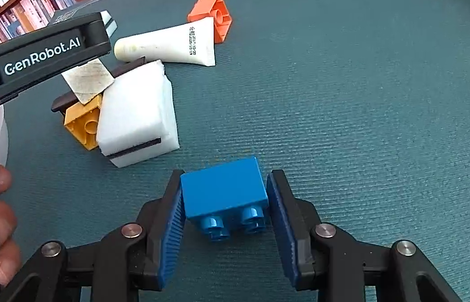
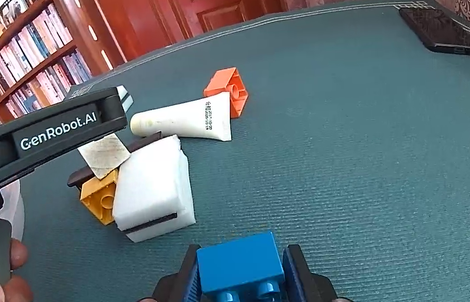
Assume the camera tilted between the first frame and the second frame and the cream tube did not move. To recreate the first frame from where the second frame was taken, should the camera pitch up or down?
down
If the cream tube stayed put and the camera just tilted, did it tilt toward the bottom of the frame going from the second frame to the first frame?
yes
